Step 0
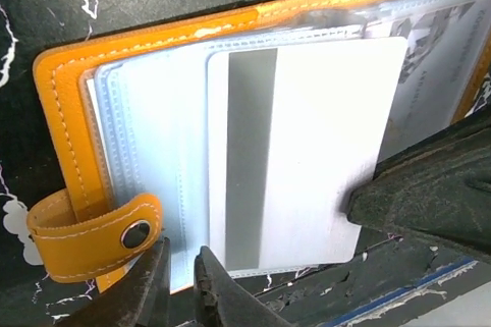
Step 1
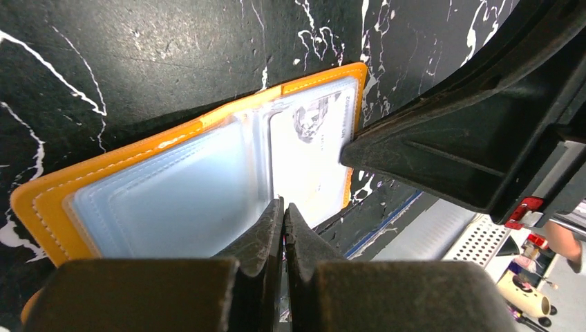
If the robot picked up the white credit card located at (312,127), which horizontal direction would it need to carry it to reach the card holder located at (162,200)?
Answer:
left
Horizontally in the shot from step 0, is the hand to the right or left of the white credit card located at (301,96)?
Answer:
left
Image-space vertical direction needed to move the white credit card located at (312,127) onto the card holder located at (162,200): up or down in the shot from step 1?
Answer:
down
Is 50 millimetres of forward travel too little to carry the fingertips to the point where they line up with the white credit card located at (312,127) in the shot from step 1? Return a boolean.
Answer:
False
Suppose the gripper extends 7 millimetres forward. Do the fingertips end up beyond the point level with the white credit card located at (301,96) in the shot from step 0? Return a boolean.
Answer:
False
